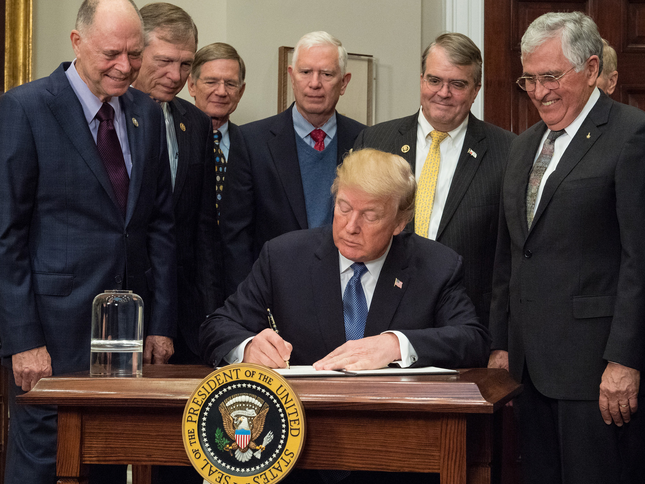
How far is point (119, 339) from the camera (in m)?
2.188
